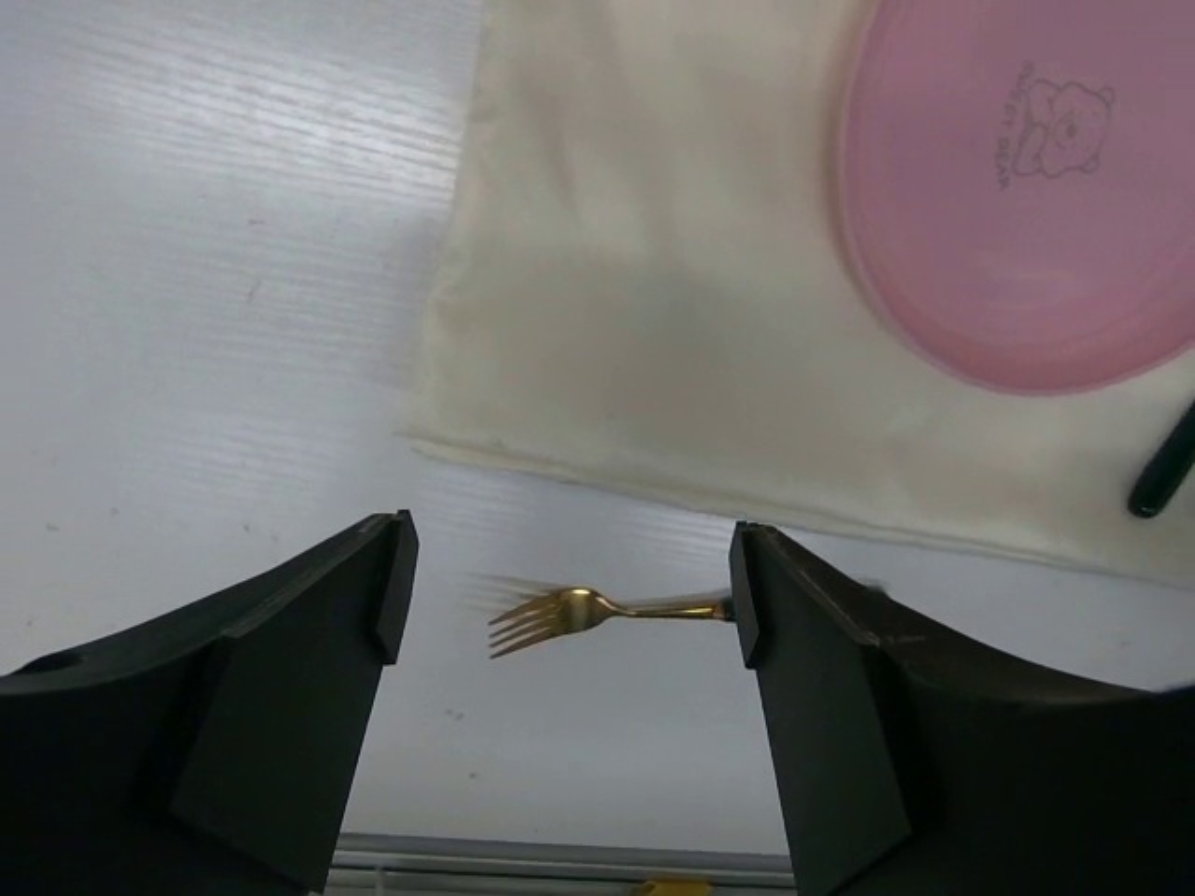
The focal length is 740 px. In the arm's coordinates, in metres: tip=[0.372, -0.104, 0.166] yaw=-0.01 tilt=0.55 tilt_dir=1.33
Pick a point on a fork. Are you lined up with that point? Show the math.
Fork: pixel (562, 611)
Spot straight below the gripper: (532, 370)
Gap right in the picture: about 0.011 m
Gap up in the picture: about -0.116 m
Picture right, in the arm's axes = (cos(yaw), sin(yaw)) = (cos(-0.01), sin(-0.01)) = (1.000, -0.010)
Picture up, in the arm's axes = (-sin(yaw), cos(yaw)) = (0.010, 1.000)
Move = gap right * picture right + gap up * picture up = 0.011 * (1.000, -0.010) + (-0.116) * (0.010, 1.000) = (0.010, -0.116) m
New position = tip + move = (0.372, -0.104) + (0.010, -0.116) = (0.382, -0.220) m
Distance to move = sqrt(0.010^2 + (-0.116)^2) = 0.116 m
Lined up (within 0.02 m)? 0.116 >= 0.02, so no
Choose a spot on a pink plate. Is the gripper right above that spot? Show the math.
Pink plate: pixel (1018, 135)
Spot straight below the gripper: (532, 370)
Gap right in the picture: about 0.184 m
Gap up in the picture: about 0.088 m
Picture right, in the arm's axes = (cos(yaw), sin(yaw)) = (cos(-0.01), sin(-0.01)) = (1.000, -0.010)
Picture up, in the arm's axes = (-sin(yaw), cos(yaw)) = (0.010, 1.000)
Move = gap right * picture right + gap up * picture up = 0.184 * (1.000, -0.010) + 0.088 * (0.010, 1.000) = (0.185, 0.086) m
New position = tip + move = (0.372, -0.104) + (0.185, 0.086) = (0.557, -0.018) m
Distance to move = sqrt(0.185^2 + 0.086^2) = 0.204 m
Lined up (within 0.02 m)? 0.204 >= 0.02, so no
